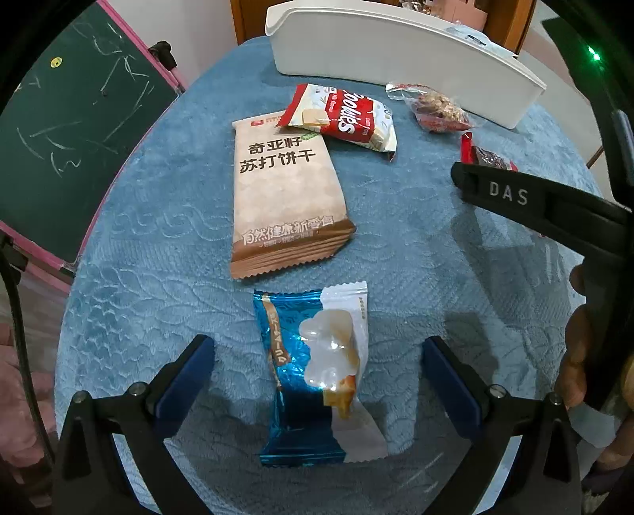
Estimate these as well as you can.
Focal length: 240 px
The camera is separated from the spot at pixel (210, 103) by 185 mm.
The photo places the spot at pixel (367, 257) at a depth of 123 mm.
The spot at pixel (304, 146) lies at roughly 135 mm from the camera.
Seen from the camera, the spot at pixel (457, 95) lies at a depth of 176 mm.
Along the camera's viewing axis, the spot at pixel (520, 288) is 116 mm out.
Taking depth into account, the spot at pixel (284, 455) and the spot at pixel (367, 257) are 99 mm apart.
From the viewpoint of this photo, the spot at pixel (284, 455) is 69 mm away.
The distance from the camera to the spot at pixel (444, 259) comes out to 122 mm.
